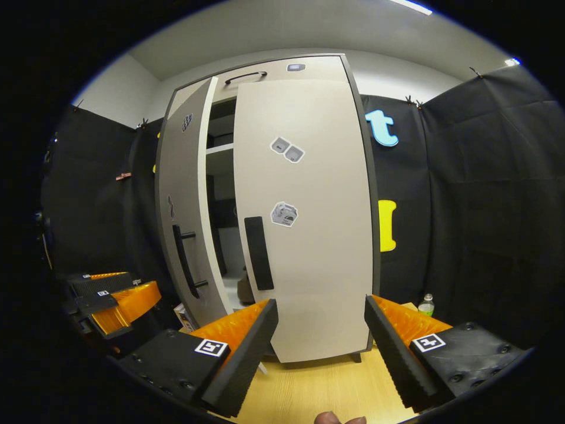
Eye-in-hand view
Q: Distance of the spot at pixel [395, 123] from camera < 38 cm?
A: Nope.
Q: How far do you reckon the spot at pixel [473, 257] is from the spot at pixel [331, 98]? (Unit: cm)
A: 99.7 cm.
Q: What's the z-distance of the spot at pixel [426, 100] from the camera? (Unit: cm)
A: 86.9 cm.
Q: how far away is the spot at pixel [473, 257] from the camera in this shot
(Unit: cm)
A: 52.8 cm.
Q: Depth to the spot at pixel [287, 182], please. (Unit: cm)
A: 34.0 cm.
